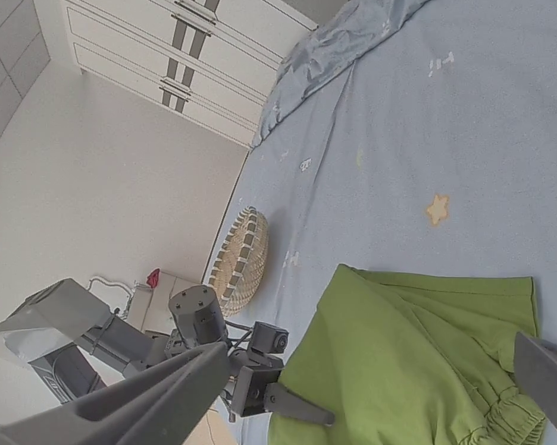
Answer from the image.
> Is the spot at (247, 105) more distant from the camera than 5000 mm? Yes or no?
No
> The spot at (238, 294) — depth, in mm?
637 mm or so.
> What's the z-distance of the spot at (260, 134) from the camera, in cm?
134.4 cm from the camera.
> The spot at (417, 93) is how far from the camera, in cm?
Maybe 40.0 cm.
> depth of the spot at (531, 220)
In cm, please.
Somewhere near 19.2 cm.
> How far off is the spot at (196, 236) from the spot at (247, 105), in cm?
Roughly 179.1 cm in a straight line.
